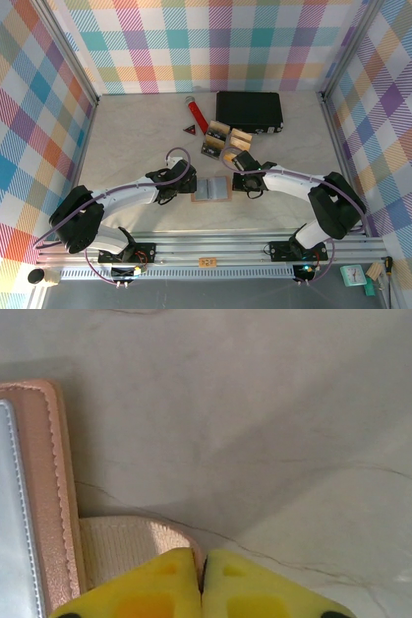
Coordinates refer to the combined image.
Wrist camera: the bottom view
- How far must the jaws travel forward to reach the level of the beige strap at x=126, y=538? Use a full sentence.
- The axial distance from the jaws to the beige strap at x=126, y=538 is 1.8 centimetres.
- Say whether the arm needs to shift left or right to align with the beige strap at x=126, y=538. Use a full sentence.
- To center on the beige strap at x=126, y=538, the arm must translate left.
